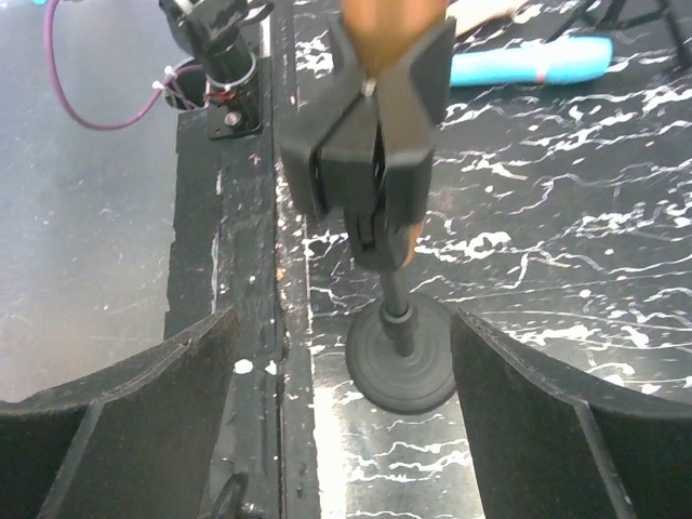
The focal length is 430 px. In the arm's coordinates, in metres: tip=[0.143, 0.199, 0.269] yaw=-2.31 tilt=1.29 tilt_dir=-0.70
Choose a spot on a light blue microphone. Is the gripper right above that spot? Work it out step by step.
Light blue microphone: at (529, 62)
Spot straight below the gripper: (384, 400)
Offset right in the image ≈ 0.171 m
Offset up in the image ≈ 0.338 m
Image right, in the arm's axes = (cos(yaw), sin(yaw)) = (cos(-2.31), sin(-2.31)) = (-0.674, -0.739)
Image up, in the arm's axes = (-sin(yaw), cos(yaw)) = (0.739, -0.674)
Move = offset right × image right + offset up × image up = 0.171 × (-0.674, -0.739) + 0.338 × (0.739, -0.674) = (0.135, -0.354) m
Target = tip + move = (0.143, 0.199) + (0.135, -0.354) = (0.278, -0.155) m
Distance to move = √(0.135² + (-0.354)²) = 0.379 m
Lined up (within 0.02 m)? 0.379 ≥ 0.02, so no
